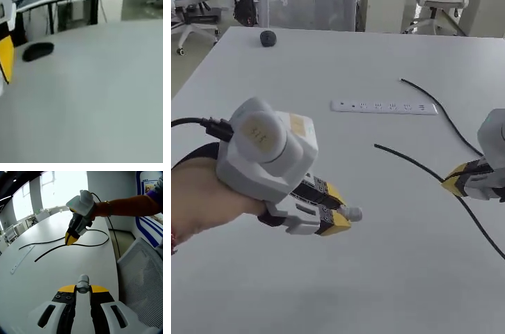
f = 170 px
From the camera, how far is the spot at (146, 148), in centimeters? -> In this image, the depth of the spot at (146, 148) is roughly 23.0 cm.
Check whether the distance from the camera to the spot at (51, 2) exceeds 30 cm. Write 1 for yes and 0 for no. -> 1
Let me check the distance from the spot at (86, 160) to the spot at (51, 2). Report lengths in centimeters. -> Taking depth into account, the spot at (86, 160) and the spot at (51, 2) are 53.8 cm apart.
Estimate the camera's range to the spot at (94, 23). Report lengths in centimeters. -> The photo places the spot at (94, 23) at a depth of 79.8 cm.
